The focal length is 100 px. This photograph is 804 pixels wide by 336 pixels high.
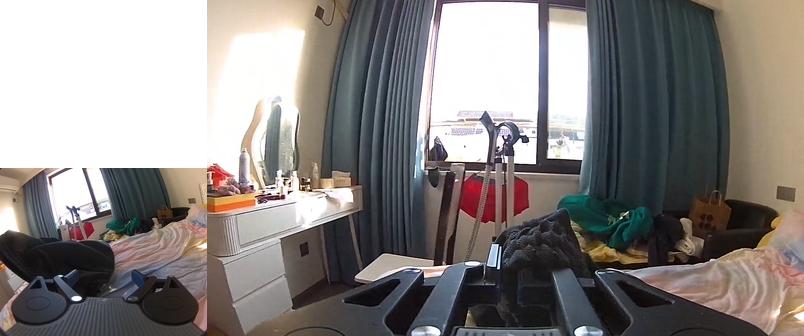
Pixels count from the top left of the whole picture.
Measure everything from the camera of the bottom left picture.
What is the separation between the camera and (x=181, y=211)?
1.196 m

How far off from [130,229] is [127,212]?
478 mm

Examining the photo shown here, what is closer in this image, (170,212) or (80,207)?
(170,212)

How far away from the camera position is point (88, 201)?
1836 mm

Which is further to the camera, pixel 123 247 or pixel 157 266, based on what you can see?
pixel 123 247

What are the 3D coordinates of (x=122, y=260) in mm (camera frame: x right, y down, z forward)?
(84, 60, 471)

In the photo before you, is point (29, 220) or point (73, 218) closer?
point (73, 218)

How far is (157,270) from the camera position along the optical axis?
0.310 m

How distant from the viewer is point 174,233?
0.552m

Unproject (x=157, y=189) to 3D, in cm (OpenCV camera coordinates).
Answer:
(107.3, -120.8, 150.6)

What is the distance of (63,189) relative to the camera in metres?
1.742

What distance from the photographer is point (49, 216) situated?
1.656m

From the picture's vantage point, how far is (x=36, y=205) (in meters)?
1.579

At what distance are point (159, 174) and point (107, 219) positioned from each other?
1.591 m

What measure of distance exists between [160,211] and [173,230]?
1.083 metres

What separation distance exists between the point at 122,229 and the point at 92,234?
0.641 metres

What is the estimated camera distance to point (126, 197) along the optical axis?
5.169ft
